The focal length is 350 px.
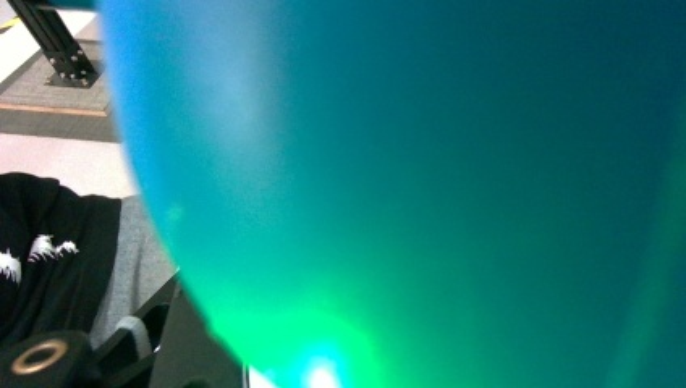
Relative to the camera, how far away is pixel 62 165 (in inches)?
43.33

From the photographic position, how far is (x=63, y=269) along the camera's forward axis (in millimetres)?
303

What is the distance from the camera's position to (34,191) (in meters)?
0.326

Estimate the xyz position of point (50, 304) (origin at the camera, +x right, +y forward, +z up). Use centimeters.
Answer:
(-23.7, 28.3, -9.0)

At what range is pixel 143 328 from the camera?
0.077 meters

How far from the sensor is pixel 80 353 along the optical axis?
6.0cm

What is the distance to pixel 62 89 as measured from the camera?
1179 mm

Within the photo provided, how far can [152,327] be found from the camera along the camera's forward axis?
8.0cm

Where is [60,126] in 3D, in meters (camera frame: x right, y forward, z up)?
(-0.946, 1.171, 0.224)

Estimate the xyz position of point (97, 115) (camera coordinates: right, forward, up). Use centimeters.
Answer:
(-83.3, 118.9, 26.6)

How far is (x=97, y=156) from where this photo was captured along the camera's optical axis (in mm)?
1116

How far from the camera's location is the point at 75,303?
29.2 cm
